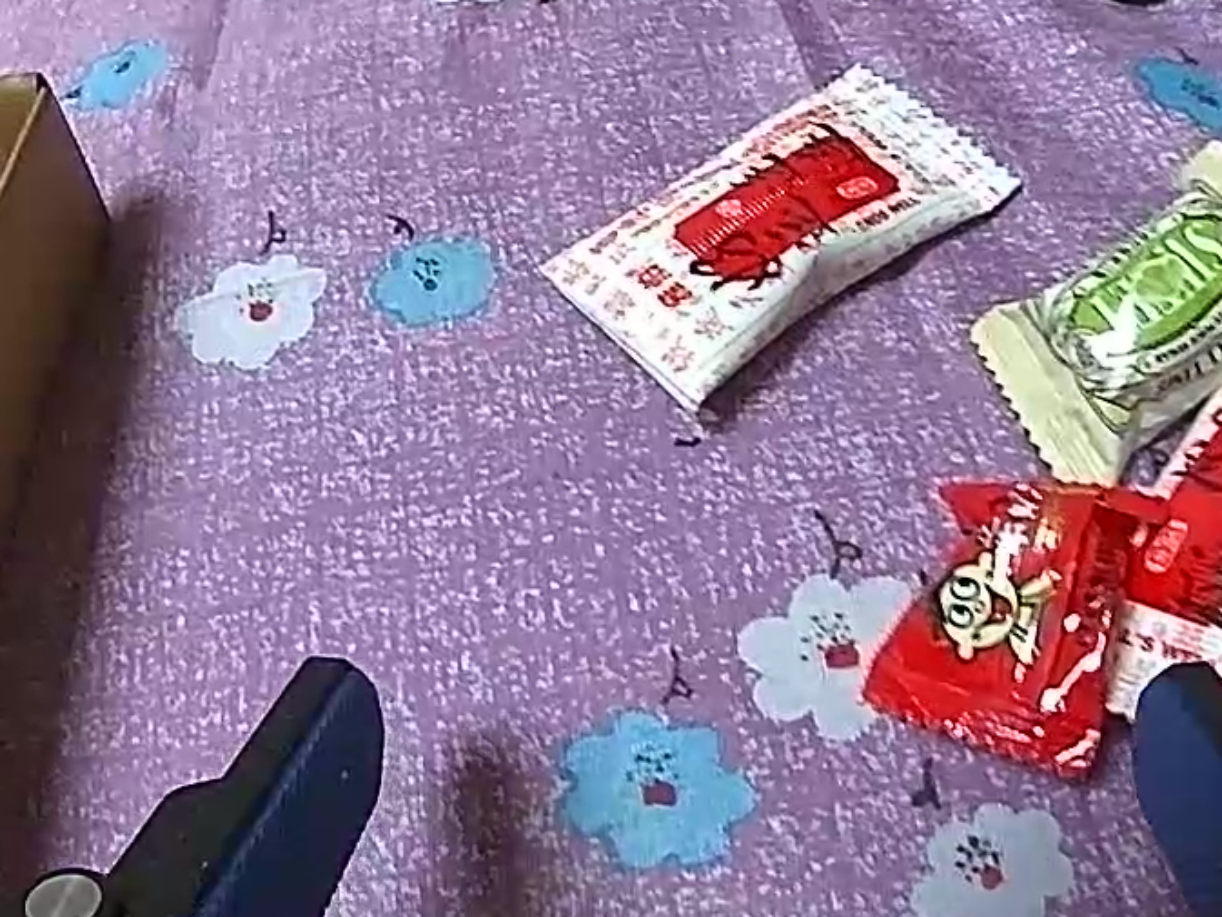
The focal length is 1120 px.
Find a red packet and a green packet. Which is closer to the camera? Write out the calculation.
Red packet: pixel (1001, 650), depth ≈ 12.8 cm
Green packet: pixel (1121, 347), depth ≈ 15.0 cm
Compare the depths: 12.8 < 15.0
Closer to the camera: red packet
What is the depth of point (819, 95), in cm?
19.8
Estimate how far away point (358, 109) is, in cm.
20.3
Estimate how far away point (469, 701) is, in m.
0.14
